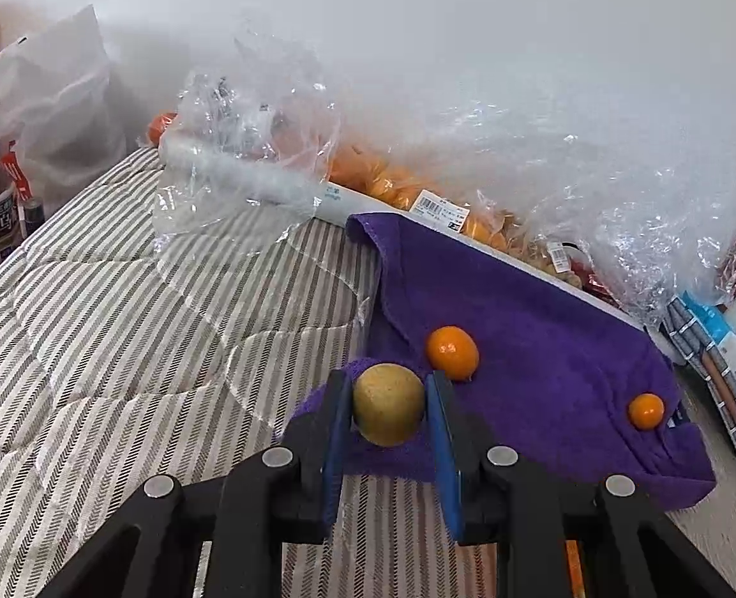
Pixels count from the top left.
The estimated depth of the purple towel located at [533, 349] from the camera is 311 mm.
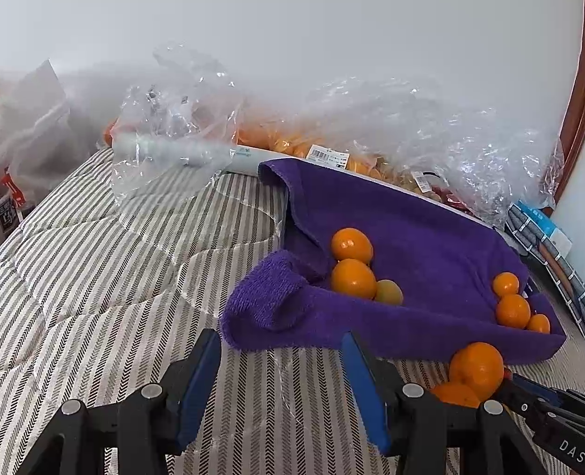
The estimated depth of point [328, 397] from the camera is 143 mm.
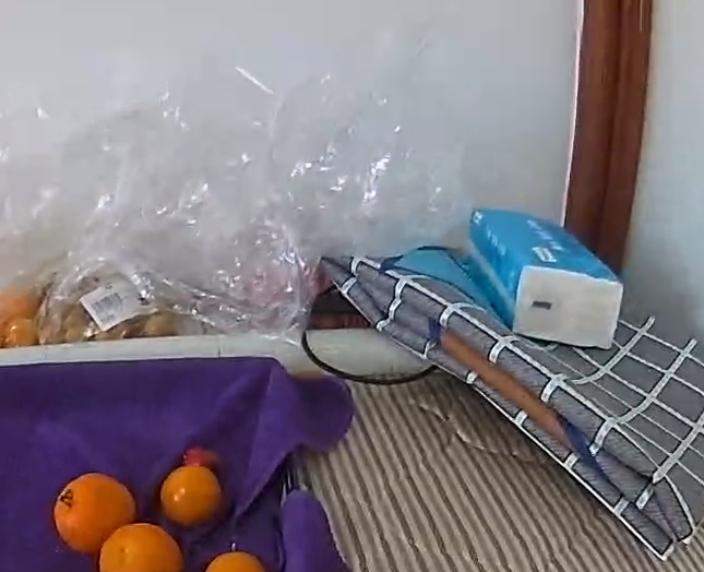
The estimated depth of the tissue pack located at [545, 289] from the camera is 485 mm.
